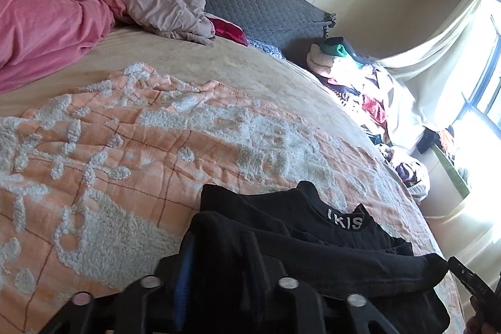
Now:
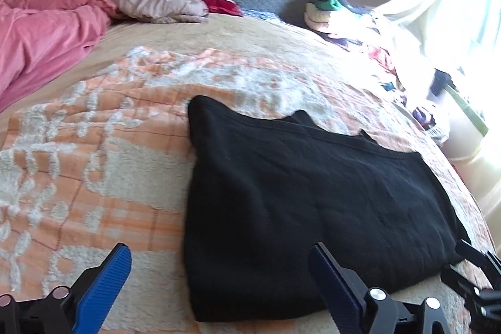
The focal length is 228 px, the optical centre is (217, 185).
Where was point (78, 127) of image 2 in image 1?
[53, 164]
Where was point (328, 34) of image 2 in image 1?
[328, 79]
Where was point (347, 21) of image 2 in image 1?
[349, 69]
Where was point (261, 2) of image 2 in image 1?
[267, 34]
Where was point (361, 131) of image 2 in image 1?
[360, 204]
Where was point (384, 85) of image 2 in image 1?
[372, 138]
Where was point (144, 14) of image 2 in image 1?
[151, 23]
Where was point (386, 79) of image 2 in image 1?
[375, 132]
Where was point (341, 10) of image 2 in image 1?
[346, 58]
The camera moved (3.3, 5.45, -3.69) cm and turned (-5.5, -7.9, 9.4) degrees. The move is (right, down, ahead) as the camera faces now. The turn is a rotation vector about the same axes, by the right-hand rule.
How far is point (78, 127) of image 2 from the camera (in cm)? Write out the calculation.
In image 1: (53, 164)
Lens distortion: too large to triangulate
Estimated depth ≈ 22.8 cm
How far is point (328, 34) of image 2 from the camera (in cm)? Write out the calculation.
In image 1: (328, 79)
Lens distortion: too large to triangulate
Estimated depth ≈ 124.1 cm
